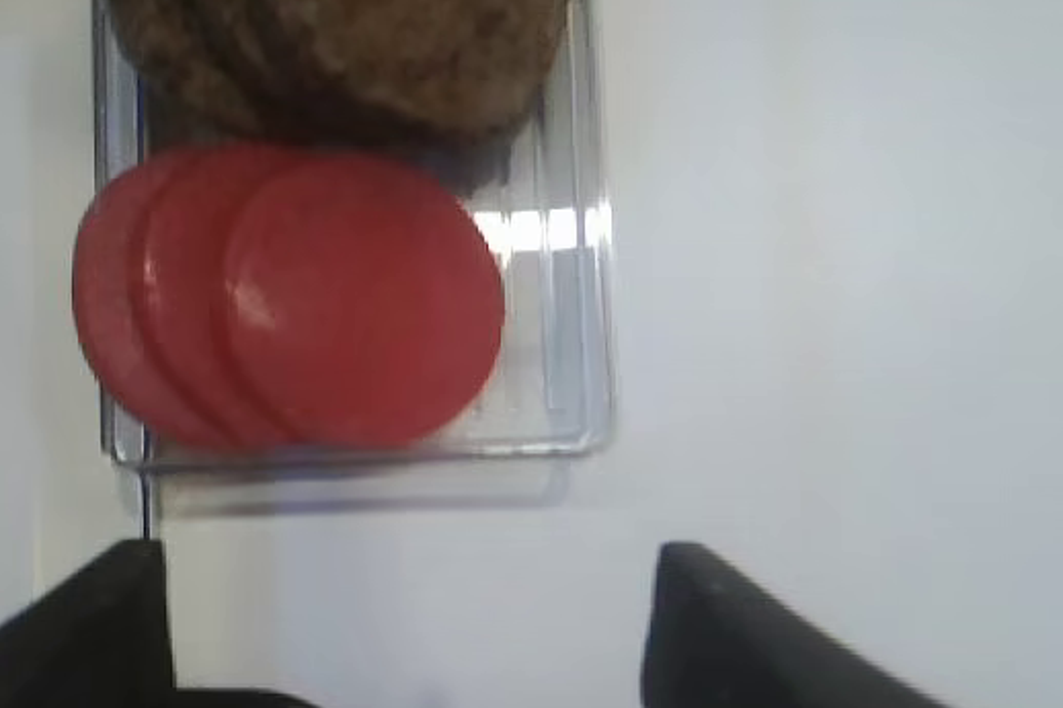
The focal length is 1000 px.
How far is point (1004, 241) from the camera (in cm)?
27.5
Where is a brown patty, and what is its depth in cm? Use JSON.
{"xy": [440, 40], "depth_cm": 26.5}
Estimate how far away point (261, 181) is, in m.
0.266
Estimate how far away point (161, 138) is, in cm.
28.0
